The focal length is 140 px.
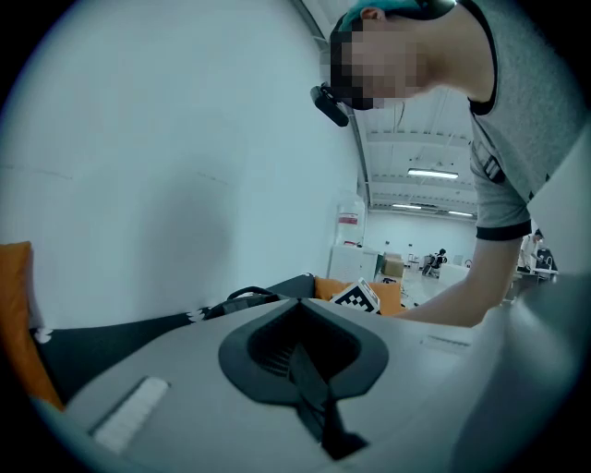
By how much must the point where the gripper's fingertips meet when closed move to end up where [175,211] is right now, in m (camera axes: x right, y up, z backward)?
(-0.294, 0.106, -0.160)

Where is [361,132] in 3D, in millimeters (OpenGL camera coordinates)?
(1003, 1563, -1777)

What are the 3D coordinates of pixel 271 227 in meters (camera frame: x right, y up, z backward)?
(-0.107, 0.024, -0.576)

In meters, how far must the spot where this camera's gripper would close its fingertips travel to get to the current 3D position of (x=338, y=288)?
0.75

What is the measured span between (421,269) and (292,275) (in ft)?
17.63

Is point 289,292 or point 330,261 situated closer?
point 289,292

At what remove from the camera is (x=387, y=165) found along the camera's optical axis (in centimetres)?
274.3

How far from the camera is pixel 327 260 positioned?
124.5 centimetres

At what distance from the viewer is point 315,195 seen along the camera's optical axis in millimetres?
910

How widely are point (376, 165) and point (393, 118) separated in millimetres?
1465

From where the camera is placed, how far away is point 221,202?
37.4 centimetres

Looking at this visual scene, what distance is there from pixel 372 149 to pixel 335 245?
2.35 metres

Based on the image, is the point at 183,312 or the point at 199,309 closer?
the point at 183,312

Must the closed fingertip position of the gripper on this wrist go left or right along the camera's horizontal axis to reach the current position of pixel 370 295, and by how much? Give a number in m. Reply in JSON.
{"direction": "right", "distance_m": 0.122}

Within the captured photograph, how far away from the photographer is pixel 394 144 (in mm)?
2001

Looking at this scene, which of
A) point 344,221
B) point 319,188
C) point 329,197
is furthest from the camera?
point 344,221

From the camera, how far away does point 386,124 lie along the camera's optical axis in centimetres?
163.5

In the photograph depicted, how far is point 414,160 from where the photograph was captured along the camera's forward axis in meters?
2.23

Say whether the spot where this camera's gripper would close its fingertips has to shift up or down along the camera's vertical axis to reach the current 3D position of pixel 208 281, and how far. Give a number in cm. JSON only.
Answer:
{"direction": "down", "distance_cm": 8.6}

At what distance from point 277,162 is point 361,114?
71.92 inches

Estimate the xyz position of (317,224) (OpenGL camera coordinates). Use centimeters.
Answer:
(14.4, 6.6, -97.2)

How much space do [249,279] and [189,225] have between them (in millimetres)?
289

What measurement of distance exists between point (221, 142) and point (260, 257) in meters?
0.42

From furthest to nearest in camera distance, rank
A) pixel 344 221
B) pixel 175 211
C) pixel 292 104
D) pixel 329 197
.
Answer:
pixel 344 221, pixel 329 197, pixel 292 104, pixel 175 211

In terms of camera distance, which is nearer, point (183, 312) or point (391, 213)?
point (183, 312)

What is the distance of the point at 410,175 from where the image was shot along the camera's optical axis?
286.3 centimetres

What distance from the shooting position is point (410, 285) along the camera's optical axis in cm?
304.4
